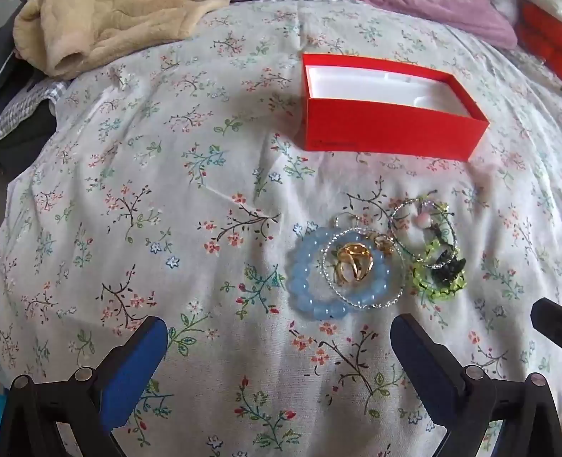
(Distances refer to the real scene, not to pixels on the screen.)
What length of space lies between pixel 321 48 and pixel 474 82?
259mm

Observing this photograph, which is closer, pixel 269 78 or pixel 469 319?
pixel 469 319

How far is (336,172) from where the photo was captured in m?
0.22

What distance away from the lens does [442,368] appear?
6.3 centimetres

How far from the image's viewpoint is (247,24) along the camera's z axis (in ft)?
1.14

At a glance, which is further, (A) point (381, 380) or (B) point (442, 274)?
(B) point (442, 274)

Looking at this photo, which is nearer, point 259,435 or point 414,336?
point 414,336

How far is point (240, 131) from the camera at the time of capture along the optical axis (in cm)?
24.1

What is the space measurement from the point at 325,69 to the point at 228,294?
23.6 centimetres

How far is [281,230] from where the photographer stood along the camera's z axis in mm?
189

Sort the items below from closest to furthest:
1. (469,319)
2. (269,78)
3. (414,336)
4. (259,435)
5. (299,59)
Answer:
1. (414,336)
2. (259,435)
3. (469,319)
4. (269,78)
5. (299,59)

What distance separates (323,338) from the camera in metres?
0.15

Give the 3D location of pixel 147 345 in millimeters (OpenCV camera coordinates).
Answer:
(-52, 45, 85)

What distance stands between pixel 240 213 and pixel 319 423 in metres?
0.16

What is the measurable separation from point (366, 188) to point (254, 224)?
96 millimetres

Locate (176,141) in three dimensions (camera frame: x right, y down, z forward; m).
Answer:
(-0.108, -0.091, 0.246)

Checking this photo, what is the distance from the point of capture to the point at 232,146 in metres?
0.23

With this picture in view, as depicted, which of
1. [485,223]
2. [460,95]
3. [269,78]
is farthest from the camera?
[269,78]

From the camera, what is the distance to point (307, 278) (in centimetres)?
17.4

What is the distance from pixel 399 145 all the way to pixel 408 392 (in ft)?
0.68

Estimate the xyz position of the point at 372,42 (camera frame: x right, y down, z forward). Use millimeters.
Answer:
(144, -296, 322)

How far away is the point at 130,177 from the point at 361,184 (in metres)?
0.22

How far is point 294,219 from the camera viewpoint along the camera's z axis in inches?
7.67
